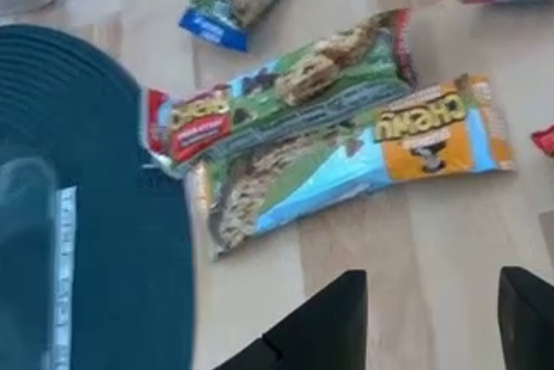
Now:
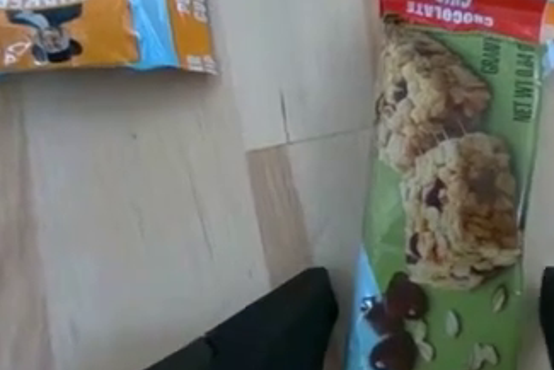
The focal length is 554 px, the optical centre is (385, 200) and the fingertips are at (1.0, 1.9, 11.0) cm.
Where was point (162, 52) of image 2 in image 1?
[488, 161]
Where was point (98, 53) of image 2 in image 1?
[455, 166]
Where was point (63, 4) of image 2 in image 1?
[437, 142]
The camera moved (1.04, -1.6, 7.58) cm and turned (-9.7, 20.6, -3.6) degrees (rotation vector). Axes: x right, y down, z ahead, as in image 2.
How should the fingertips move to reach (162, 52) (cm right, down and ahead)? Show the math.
Same point in image 1: (488, 161)
Lens distortion: small
Without the rotation = (488, 161) rotated by (9.7, -20.6, 3.6) degrees = (292, 64)
Shift in x = 292 − 162 = 130 px
Pixels from centre = 292 − 385 = -93 px
Depth = (focal length × move right − pixels from centre × move ahead) / shift = (554 × 1.04 − (-93) × 7.58) / 130 = (576.16 − (-704.94)) / 130 = 1281.1 / 130 = 9.9 cm
Right of the camera = (x − centre x) × depth / focal length = (162 − 385) × 9.9 / 554 = -4.0 cm
Down from the camera = (y − centre y) × depth / focal length = (52 − 200) × 9.9 / 554 = -2.6 cm
Offset = (right, down, depth) − fingertips = (-4.0, -2.6, 9.9) − (1.0, 1.9, 11.0) = (-5.0, -4.5, -1.1) cm
Between the fingers? no
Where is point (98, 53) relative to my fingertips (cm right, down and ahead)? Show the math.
Same point in image 1: (455, 166)
Lens distortion: small
Without the rotation = (455, 166) rotated by (9.7, -20.6, 3.6) degrees = (257, 66)
Shift in x = 257 − 98 = 159 px
Pixels from centre = 257 − 385 = -128 px
Depth = (focal length × move right − pixels from centre × move ahead) / shift = (554 × 1.04 − (-128) × 7.58) / 159 = (576.16 − (-970.24)) / 159 = 1546.4 / 159 = 9.7 cm
Right of the camera = (x − centre x) × depth / focal length = (98 − 385) × 9.7 / 554 = -5.0 cm
Down from the camera = (y − centre y) × depth / focal length = (53 − 200) × 9.7 / 554 = -2.6 cm
Offset = (right, down, depth) − fingertips = (-5.0, -2.6, 9.7) − (1.0, 1.9, 11.0) = (-6.0, -4.5, -1.3) cm
Between the fingers? no
